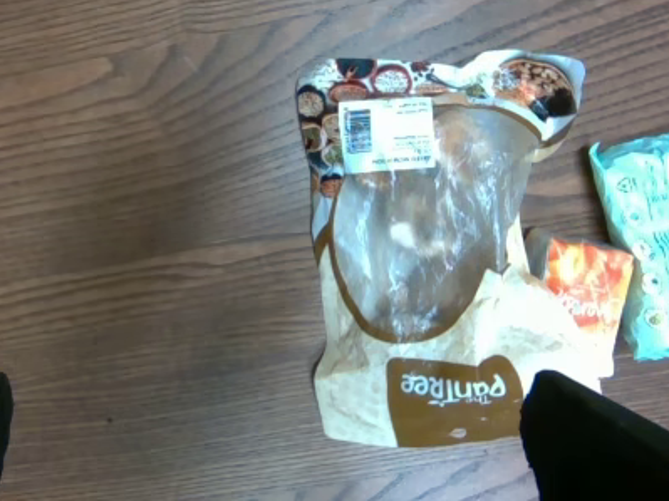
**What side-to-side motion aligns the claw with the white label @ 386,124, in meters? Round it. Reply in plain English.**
It comes to 0.07 meters right.

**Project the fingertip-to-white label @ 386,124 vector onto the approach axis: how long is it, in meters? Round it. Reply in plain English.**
Approximately 0.20 meters.

